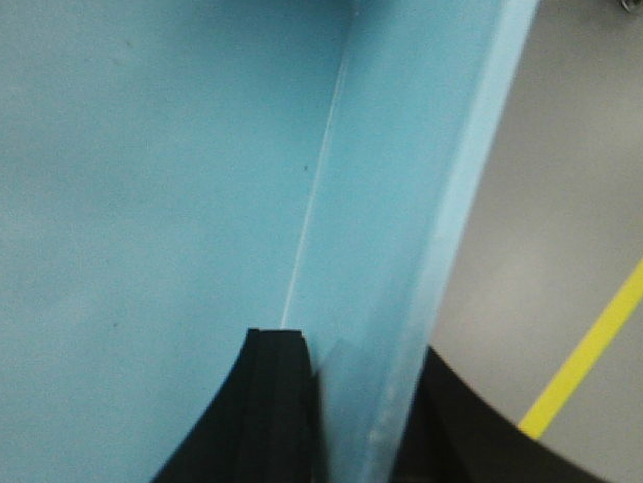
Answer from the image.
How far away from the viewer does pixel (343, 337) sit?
10.2 centimeters
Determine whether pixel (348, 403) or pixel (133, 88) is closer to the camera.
pixel (348, 403)
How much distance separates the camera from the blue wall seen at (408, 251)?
8.3 centimeters
